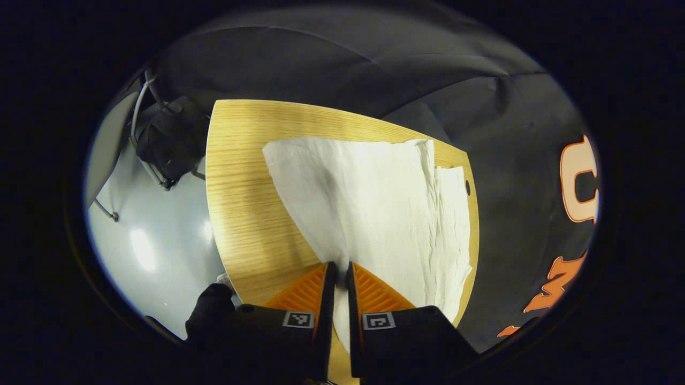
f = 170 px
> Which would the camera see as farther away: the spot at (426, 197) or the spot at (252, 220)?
the spot at (426, 197)
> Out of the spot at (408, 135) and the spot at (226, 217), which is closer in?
the spot at (226, 217)
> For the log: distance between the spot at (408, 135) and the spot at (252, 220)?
approximately 0.28 m
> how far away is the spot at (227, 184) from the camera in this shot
approximately 0.11 m
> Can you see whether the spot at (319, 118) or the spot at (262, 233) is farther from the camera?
the spot at (319, 118)
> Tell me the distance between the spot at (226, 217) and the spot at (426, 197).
approximately 0.27 m
